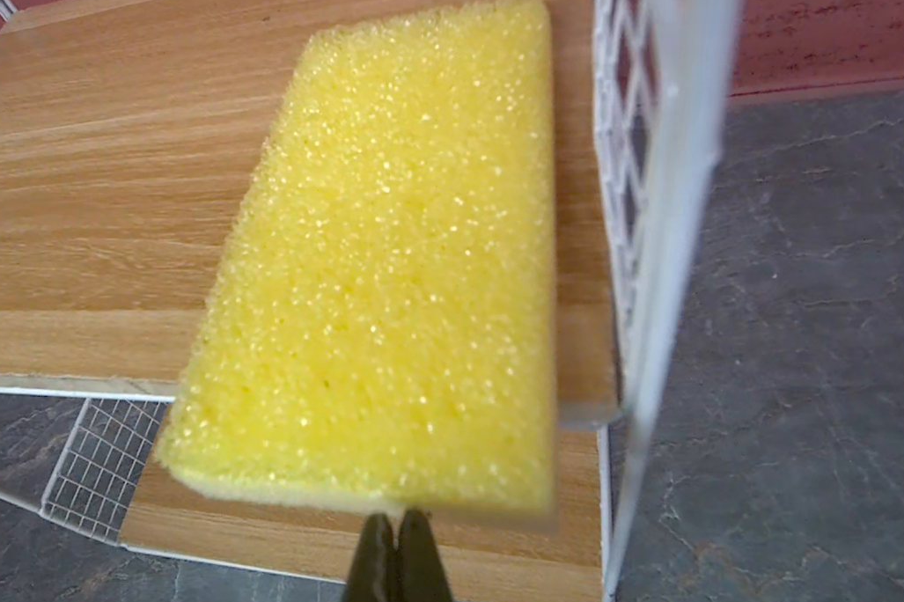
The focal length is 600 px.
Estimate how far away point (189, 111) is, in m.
0.21
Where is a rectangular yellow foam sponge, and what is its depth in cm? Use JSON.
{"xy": [370, 372], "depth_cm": 10.3}
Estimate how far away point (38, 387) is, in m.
0.16
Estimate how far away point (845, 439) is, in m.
0.31
